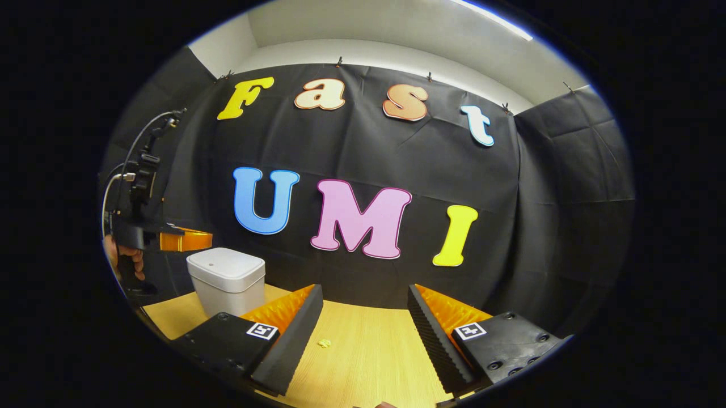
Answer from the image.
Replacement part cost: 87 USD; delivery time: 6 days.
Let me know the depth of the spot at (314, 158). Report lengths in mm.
641 mm

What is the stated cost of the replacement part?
The stated cost of the replacement part is 87 USD.

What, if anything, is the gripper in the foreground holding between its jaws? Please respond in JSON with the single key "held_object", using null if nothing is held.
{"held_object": null}

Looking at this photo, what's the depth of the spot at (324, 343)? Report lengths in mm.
438 mm

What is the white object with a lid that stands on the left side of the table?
It appears to be a small white bin with a lid.

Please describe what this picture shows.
The picture is a fisheye view past two open gripper jaws towards a wooden-looking table with a white lidded container, in front of a black backdrop bearing large colourful letters, with another device at the left.

